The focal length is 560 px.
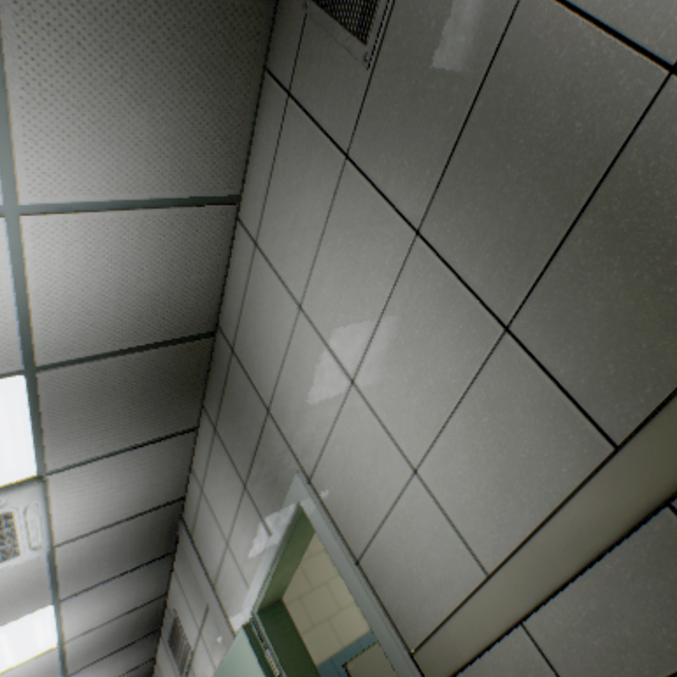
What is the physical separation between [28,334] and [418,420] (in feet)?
6.66

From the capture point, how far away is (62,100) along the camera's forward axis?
226cm

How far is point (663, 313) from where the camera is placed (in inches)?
49.3

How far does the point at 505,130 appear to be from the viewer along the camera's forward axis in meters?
1.53

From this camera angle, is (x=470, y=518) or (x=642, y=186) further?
(x=470, y=518)

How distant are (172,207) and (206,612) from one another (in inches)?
157

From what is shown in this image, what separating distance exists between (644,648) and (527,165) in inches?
54.9

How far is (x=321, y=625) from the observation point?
4548 millimetres

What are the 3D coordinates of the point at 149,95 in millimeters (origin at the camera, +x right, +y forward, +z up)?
(-747, 2392, 992)

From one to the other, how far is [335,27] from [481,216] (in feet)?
3.20

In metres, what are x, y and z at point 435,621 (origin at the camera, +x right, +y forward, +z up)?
(0.42, 2.33, -1.17)

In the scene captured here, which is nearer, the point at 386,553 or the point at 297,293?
the point at 386,553

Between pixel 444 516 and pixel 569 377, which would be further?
pixel 444 516

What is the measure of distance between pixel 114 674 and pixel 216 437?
5.03 metres

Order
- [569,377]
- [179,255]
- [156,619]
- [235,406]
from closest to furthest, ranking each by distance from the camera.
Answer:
[569,377] < [179,255] < [235,406] < [156,619]

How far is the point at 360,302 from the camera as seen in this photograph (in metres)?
2.31

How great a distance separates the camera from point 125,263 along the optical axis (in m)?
2.95

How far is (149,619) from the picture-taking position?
6.69 meters

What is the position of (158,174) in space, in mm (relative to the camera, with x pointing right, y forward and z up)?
(-794, 2674, 749)

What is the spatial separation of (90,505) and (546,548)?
3.66m

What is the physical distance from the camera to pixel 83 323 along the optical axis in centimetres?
310

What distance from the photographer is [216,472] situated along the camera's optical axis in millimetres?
4265

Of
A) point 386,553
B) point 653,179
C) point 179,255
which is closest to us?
point 653,179
